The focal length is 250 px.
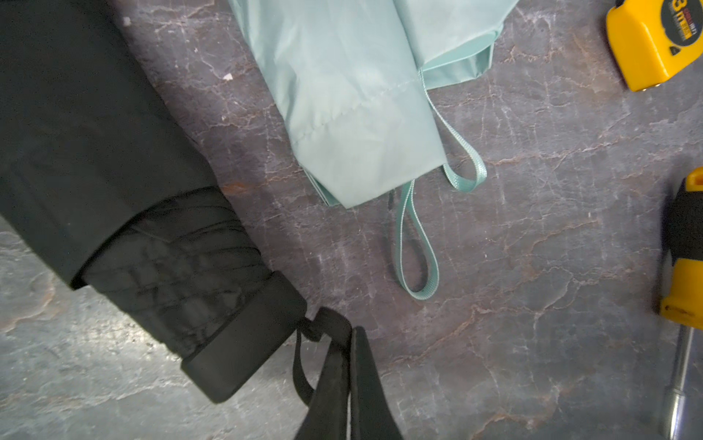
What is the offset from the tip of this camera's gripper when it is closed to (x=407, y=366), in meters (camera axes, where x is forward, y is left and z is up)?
(0.053, -0.037, -0.035)

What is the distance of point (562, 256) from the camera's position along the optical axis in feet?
0.562

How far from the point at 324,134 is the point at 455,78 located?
10.4cm

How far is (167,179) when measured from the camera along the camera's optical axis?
94 mm

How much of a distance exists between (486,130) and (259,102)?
0.471 ft

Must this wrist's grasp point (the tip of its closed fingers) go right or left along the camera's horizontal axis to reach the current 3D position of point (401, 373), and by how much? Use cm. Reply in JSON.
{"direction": "right", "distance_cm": 3.3}

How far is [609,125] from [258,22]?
247 millimetres

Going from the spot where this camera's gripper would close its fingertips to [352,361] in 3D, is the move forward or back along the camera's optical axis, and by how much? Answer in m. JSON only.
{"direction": "back", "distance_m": 0.024}

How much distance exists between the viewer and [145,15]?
0.127 meters

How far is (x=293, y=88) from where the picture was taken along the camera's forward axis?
10.9 centimetres

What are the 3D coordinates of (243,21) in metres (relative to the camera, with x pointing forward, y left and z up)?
(0.113, 0.047, 0.082)

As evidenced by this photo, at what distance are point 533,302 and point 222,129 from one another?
0.219 meters

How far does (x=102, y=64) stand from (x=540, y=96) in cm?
24.6

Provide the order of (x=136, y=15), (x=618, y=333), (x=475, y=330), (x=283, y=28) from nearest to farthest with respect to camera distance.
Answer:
1. (x=283, y=28)
2. (x=136, y=15)
3. (x=475, y=330)
4. (x=618, y=333)

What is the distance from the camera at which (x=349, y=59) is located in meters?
0.107

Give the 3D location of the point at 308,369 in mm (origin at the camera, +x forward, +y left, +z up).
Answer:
(137, 21, -81)

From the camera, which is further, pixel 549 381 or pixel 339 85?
pixel 549 381

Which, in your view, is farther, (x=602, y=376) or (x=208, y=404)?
(x=602, y=376)

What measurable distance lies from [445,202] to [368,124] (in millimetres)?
77

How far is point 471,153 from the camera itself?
13.1 cm

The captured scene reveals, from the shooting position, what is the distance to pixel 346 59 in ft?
0.349

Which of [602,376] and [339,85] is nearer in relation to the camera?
[339,85]

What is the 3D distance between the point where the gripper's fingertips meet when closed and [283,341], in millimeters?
26

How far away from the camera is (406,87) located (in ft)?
0.368

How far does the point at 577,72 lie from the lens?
0.178 metres

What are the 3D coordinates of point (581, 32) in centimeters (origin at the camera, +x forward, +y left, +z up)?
(18.0, -17.3, 12.4)

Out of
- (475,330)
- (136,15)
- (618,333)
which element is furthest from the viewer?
(618,333)
